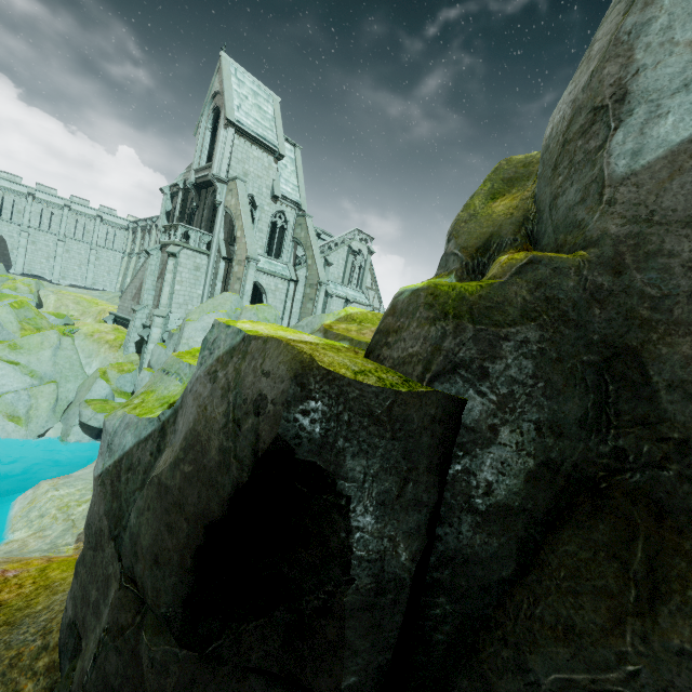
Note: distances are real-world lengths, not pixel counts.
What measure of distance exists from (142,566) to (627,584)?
11.1 ft

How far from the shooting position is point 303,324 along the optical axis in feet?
21.5

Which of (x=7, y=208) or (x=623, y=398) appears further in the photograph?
(x=7, y=208)

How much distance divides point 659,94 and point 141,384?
2488 centimetres

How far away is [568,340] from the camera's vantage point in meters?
2.26

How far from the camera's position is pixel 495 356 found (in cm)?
225

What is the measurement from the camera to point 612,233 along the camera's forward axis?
225 centimetres

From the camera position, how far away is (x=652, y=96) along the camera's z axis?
2.28 metres

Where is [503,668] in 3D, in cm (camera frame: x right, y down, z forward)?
(98, 201, 216)

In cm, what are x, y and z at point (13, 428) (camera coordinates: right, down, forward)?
(-1880, 468, 1956)

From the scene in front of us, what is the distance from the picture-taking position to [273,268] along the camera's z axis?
2978 centimetres

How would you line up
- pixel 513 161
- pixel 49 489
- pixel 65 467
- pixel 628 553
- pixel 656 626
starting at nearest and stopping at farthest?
pixel 656 626, pixel 628 553, pixel 513 161, pixel 49 489, pixel 65 467

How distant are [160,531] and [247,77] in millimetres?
34851

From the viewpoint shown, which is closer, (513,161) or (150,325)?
(513,161)

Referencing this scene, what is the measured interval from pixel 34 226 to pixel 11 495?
4476 centimetres

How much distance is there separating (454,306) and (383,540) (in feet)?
5.12

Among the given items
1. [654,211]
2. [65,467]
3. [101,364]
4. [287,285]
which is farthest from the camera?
[287,285]

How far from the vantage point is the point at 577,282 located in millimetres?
2281

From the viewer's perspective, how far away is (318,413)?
201 centimetres

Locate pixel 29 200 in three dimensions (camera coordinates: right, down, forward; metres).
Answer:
(-40.53, -18.64, 44.34)

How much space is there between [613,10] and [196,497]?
489 cm

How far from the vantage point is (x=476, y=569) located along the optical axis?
2.31m

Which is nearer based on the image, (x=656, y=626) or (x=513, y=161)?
(x=656, y=626)
